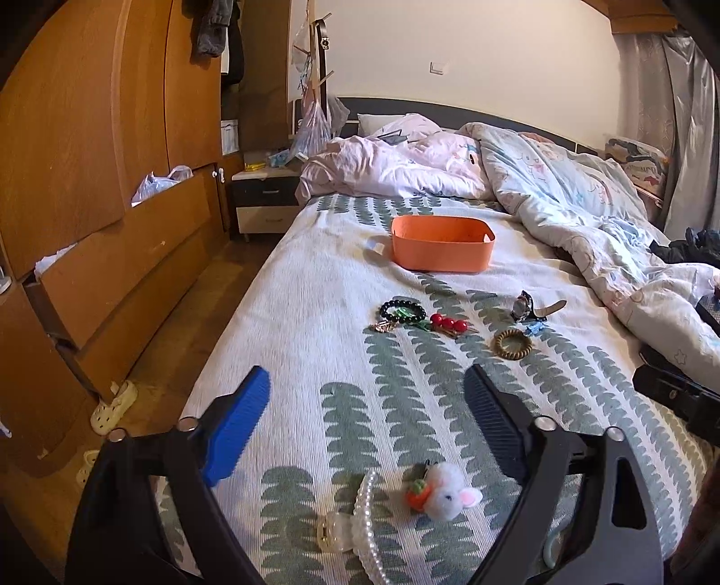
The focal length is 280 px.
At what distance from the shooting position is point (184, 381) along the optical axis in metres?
0.757

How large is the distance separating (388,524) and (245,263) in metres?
1.454

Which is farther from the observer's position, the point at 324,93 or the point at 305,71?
the point at 324,93

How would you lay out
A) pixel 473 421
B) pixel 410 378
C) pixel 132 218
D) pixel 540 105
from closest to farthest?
pixel 473 421 → pixel 410 378 → pixel 132 218 → pixel 540 105

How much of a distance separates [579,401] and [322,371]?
0.311m

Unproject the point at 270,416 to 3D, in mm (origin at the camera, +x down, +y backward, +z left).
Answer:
(124, -250, 92)

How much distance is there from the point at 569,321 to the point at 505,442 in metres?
0.437

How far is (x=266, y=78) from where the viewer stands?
1.236 m

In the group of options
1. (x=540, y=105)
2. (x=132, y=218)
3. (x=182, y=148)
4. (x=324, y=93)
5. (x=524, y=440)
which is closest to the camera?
(x=524, y=440)

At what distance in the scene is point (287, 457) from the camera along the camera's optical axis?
212 millimetres

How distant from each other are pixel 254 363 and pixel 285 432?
0.107m

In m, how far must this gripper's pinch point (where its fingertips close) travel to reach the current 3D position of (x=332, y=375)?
0.180

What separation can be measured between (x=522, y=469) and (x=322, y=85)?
1.529 metres

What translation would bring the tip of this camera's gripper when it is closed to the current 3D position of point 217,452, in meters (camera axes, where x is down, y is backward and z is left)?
(0.011, 0.068, 0.041)

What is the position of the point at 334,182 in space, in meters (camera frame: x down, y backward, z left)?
(-0.397, -0.936, 0.097)

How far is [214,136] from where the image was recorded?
115.3cm

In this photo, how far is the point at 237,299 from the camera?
1.144 meters

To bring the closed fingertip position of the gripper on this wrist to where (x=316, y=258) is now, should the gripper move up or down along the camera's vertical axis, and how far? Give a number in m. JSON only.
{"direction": "up", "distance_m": 0.100}

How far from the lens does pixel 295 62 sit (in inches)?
40.30

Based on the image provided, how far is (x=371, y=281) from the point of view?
0.466 m

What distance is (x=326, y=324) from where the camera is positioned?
0.367 meters

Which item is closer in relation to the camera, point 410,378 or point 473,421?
point 473,421

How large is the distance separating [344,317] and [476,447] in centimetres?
23.8

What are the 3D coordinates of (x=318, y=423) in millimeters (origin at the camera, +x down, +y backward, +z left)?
(127, -248, 42)

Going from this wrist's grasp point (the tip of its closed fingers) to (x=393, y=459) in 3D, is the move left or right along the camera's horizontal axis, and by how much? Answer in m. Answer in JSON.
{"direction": "right", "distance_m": 0.030}

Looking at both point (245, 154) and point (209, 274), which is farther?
point (245, 154)

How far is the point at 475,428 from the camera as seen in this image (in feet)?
0.812
